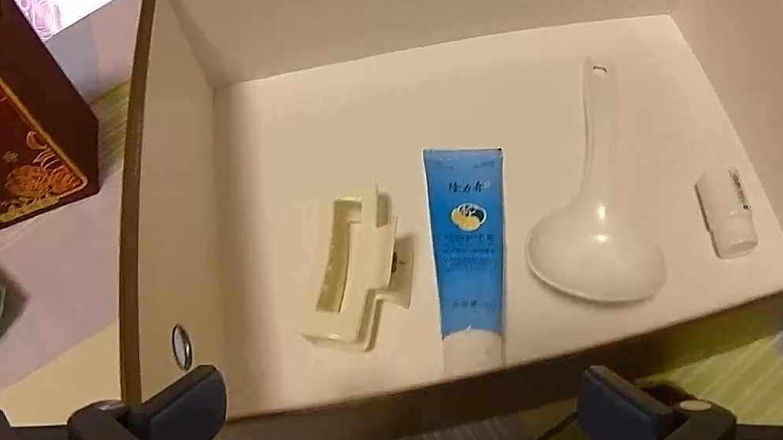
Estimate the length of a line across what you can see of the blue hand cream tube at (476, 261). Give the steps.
True size ~ 3.5 cm
Endpoints: (435, 263), (503, 261)
Size in the image = sqrt((503 - 435)**2 + (263 - 261)**2) = 68 px
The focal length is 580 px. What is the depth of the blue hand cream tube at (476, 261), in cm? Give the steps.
Depth = focal length * true size / size in the image = 580 * 3.5 / 68 = 29.9 cm
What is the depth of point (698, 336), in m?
0.199
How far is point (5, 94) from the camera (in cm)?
24.7
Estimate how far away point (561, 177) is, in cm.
32.8
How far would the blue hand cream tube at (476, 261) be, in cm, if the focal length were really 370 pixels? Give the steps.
Depth = focal length * true size / size in the image = 370 * 3.5 / 68 = 19.0 cm
